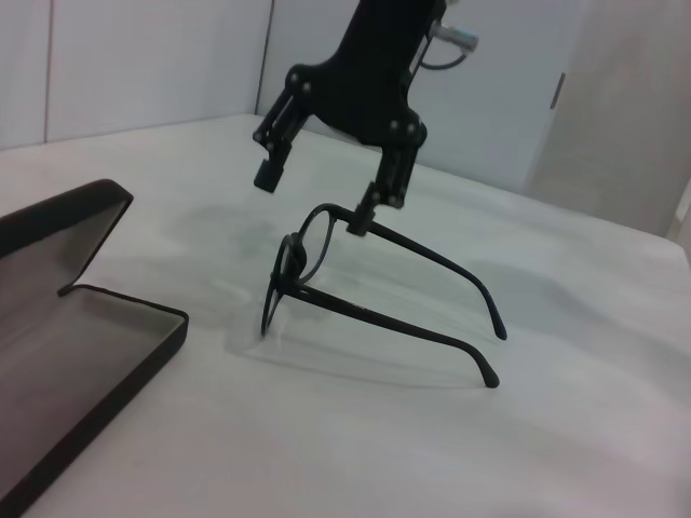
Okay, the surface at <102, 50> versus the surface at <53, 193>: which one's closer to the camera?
The closer one is the surface at <53, 193>.
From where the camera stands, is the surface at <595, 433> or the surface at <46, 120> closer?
The surface at <595, 433>, I think.
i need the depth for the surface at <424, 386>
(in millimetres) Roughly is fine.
Its depth is about 368mm.
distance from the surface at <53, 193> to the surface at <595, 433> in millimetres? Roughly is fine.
Close to 412mm.
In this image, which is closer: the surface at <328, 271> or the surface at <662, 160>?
Looks like the surface at <328, 271>.
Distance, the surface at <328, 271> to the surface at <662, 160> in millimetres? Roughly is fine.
1491mm or so.
